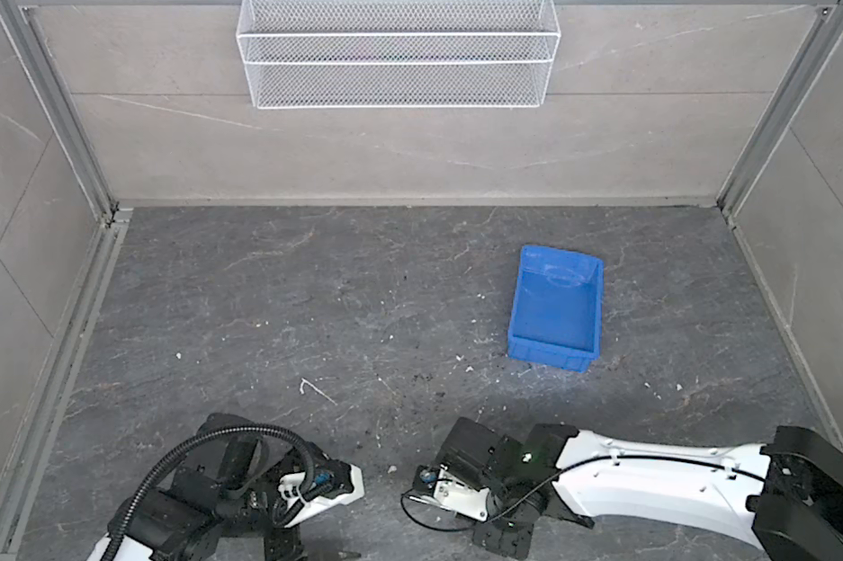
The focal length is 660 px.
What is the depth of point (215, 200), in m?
1.27
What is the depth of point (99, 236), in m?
1.25
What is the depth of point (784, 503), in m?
0.45
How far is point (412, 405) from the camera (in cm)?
97.3
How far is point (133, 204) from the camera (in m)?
1.25
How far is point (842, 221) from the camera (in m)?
0.98
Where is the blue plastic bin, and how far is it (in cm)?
(554, 308), 108.6 cm
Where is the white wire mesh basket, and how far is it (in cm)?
(293, 59), 95.9 cm
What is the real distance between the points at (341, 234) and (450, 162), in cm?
23.9
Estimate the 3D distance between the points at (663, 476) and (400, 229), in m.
0.74
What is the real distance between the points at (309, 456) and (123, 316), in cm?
49.5
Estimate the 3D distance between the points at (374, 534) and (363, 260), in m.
0.47
